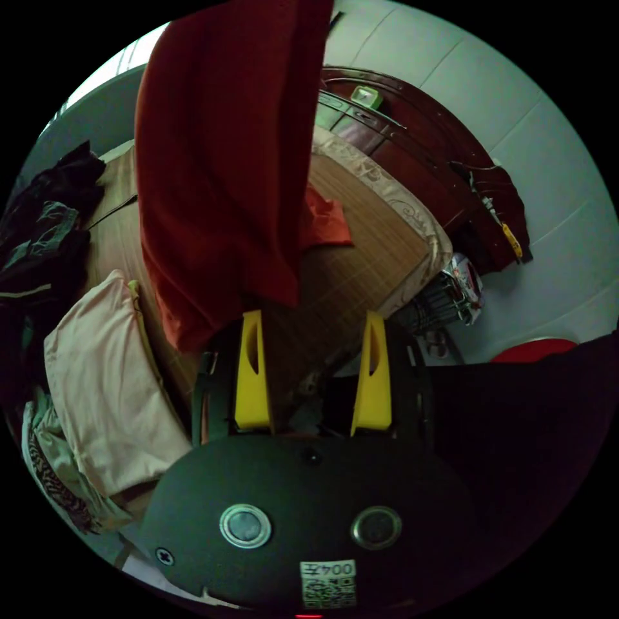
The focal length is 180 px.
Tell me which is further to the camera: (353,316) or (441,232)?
(441,232)

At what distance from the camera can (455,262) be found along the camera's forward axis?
1.017 metres

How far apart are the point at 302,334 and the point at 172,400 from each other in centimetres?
39.8

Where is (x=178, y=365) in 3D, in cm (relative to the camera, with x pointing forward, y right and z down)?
(38.7, -34.3, 13.2)

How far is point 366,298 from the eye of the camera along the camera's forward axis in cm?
64.7

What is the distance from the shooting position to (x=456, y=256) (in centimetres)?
104.5

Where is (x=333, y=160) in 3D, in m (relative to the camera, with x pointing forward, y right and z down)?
(1.042, 0.166, -1.137)

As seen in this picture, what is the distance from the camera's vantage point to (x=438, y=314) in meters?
1.460

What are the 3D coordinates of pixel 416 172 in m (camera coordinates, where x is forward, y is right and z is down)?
(0.940, 0.771, -1.038)

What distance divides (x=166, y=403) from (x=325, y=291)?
55.0 cm

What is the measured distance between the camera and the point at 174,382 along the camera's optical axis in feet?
1.209

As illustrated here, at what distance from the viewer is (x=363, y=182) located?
102.2 cm

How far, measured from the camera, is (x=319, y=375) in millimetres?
523

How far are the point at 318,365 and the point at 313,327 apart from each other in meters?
0.114

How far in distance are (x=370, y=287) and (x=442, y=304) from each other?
43.98 inches

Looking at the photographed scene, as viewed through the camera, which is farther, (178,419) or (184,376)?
(184,376)

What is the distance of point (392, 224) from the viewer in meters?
0.909

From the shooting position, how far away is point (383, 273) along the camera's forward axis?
0.728 metres

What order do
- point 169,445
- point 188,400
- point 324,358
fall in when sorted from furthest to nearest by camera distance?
point 324,358
point 188,400
point 169,445

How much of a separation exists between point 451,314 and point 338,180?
1.291 meters

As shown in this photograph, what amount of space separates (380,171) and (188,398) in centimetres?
165.1

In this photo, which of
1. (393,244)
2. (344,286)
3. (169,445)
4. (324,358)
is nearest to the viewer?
(169,445)

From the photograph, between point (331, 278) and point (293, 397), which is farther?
point (331, 278)
